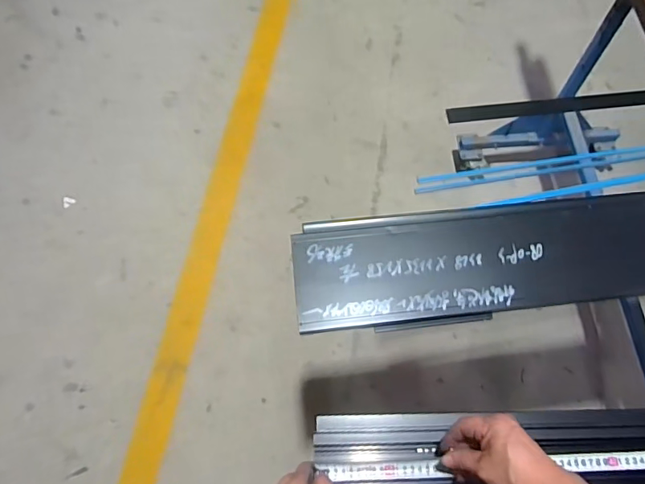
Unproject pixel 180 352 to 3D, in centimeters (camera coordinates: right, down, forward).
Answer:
(-44.6, 35.2, 161.6)

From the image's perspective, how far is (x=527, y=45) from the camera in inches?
86.98

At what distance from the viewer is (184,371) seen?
5.227ft

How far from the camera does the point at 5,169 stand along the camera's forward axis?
1.967m

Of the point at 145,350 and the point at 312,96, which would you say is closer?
the point at 145,350

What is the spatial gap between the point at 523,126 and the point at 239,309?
118.4 cm

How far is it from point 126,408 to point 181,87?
1259 millimetres

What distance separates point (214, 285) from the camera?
1683mm

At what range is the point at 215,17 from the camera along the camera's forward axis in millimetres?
2294

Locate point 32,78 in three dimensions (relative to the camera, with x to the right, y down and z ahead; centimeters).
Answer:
(-117.0, -66.1, 218.7)

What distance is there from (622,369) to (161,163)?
1761 millimetres

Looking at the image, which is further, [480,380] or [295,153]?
[295,153]

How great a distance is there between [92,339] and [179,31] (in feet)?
4.490

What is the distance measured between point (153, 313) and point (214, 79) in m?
1.009

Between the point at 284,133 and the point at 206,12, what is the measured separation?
77.0 centimetres

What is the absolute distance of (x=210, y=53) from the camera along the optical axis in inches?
86.76

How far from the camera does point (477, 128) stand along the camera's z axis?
1793 mm

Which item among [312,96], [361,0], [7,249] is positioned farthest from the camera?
[361,0]

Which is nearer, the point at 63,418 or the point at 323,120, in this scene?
the point at 63,418

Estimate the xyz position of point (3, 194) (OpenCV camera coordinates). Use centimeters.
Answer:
(-113.8, -16.8, 192.4)

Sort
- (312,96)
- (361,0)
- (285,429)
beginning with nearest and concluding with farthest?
1. (285,429)
2. (312,96)
3. (361,0)

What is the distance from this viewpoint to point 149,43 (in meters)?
2.248

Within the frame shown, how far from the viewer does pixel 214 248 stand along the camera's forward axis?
5.718ft
